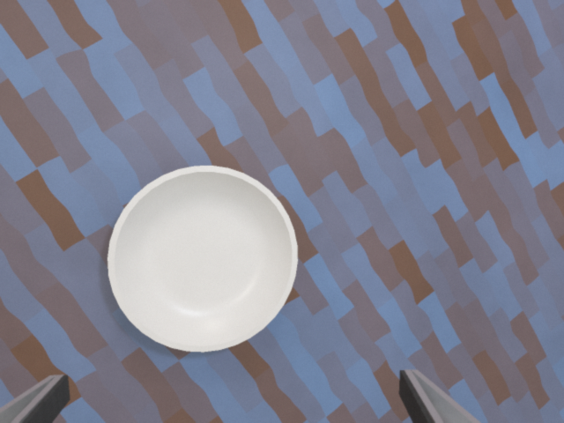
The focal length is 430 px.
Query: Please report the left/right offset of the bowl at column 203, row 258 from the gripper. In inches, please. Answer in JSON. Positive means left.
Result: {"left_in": 1.1}
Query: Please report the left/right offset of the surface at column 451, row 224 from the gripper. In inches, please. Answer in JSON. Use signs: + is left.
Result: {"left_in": -4.8}
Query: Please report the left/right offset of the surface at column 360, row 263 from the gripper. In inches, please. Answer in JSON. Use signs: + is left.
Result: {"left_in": -2.4}
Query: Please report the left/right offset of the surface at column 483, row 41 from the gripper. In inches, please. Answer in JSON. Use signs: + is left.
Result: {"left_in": -5.5}
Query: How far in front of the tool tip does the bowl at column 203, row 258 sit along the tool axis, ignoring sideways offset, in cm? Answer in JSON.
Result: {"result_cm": 12.7}
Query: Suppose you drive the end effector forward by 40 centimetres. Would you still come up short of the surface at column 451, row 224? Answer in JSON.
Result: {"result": false}
